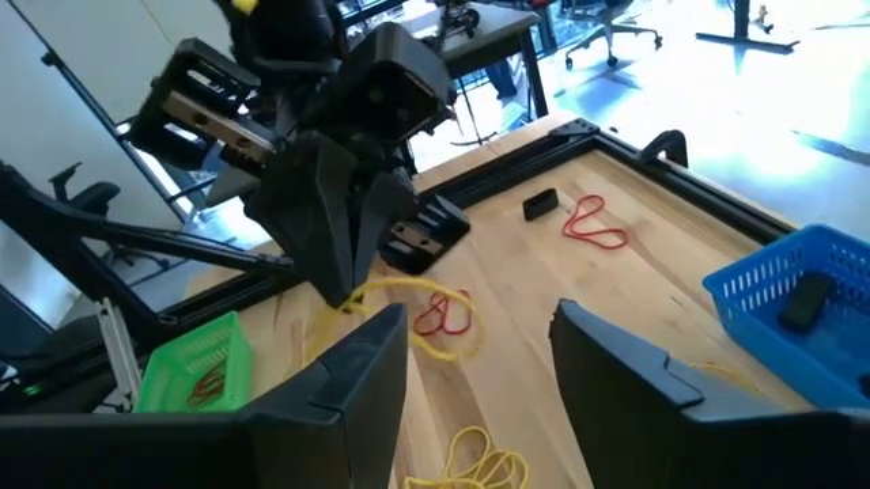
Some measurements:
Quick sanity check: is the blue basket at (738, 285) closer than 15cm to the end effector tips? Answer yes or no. no
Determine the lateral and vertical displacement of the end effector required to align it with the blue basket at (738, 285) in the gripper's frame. right: 23.2cm, down: 10.1cm
